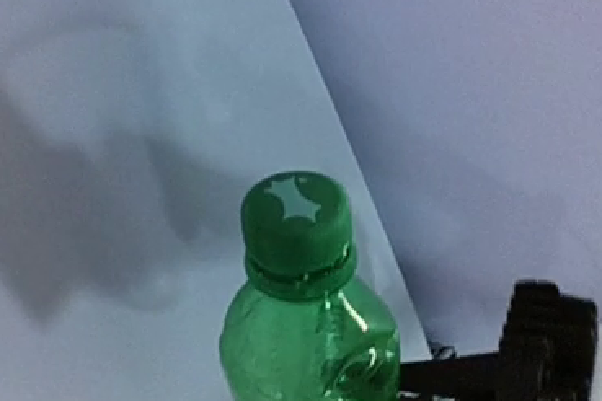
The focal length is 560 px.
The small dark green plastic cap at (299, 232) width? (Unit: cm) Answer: 2.9 cm
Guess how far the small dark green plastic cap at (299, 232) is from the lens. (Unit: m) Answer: 0.145 m
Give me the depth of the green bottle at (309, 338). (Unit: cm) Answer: 15.8 cm
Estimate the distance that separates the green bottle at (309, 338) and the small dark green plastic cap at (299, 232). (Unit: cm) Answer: 3.5 cm
